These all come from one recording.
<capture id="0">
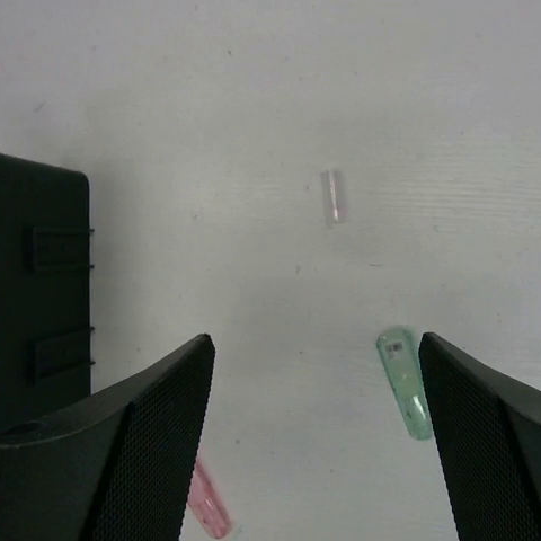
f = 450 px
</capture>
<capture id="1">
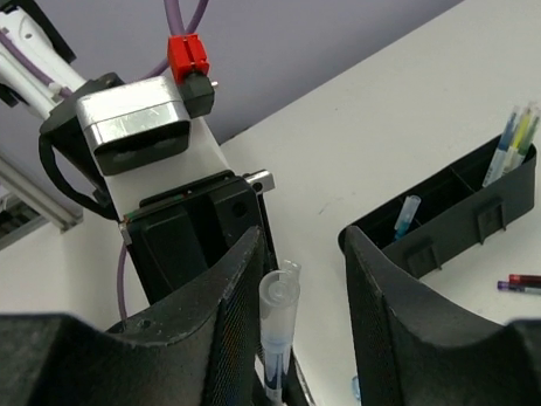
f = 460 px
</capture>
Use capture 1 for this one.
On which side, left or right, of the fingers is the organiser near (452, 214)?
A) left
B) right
B
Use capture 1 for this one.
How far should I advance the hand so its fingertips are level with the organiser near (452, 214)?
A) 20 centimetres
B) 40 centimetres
A
